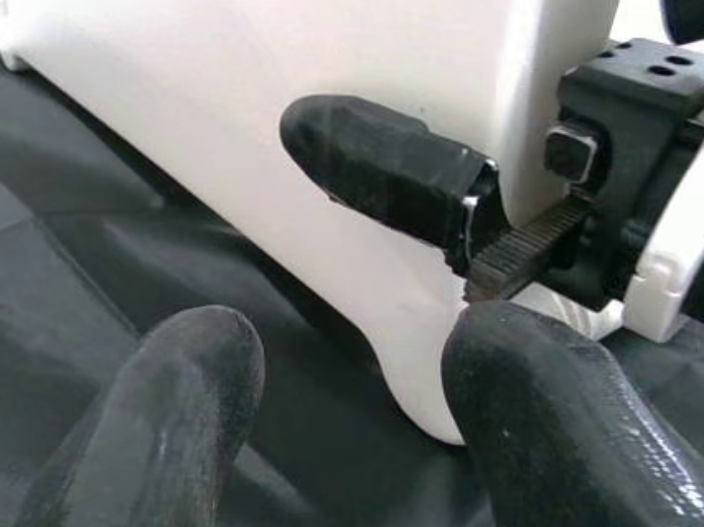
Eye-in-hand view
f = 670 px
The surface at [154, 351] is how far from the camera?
about 76 mm
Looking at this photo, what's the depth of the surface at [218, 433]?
about 74 mm
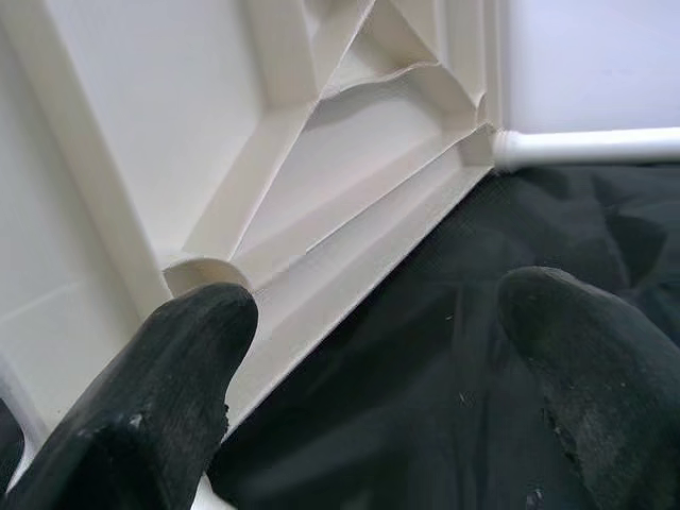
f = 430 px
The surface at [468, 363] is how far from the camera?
about 207 mm
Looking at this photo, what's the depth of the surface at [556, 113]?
about 487 mm
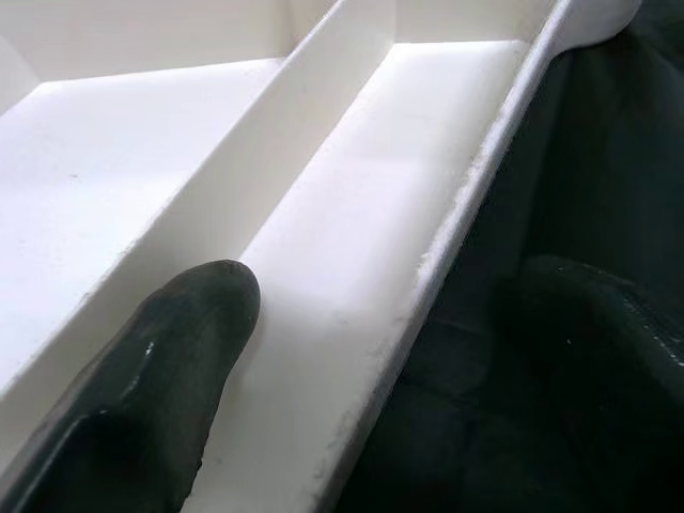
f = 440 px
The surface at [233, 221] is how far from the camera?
about 119 mm
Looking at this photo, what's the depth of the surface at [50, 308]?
about 137 mm
